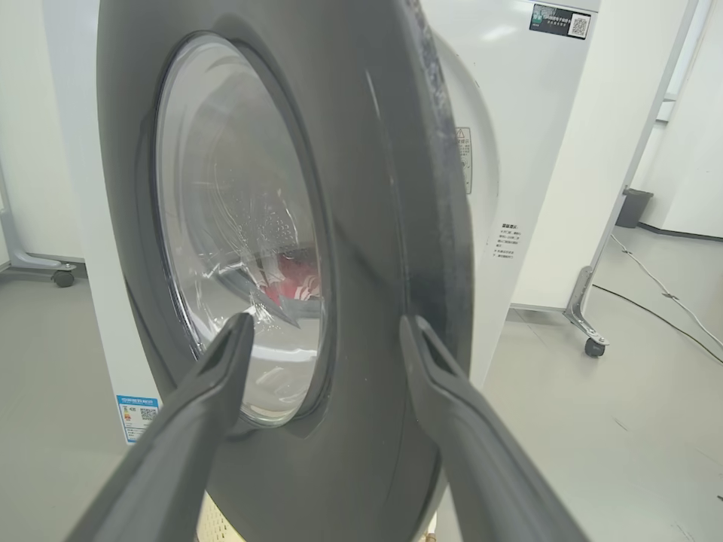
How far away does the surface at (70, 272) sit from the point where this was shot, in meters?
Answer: Depth: 1.135 meters.
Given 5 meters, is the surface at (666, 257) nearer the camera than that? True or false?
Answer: true
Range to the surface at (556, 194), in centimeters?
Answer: Roughly 110.9 centimeters from the viewpoint.
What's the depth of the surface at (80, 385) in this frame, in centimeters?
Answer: That's 73.6 centimeters.
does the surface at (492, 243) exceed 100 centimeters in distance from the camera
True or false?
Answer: false
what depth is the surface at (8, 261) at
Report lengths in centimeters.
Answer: It's roughly 104.2 centimeters from the lens.
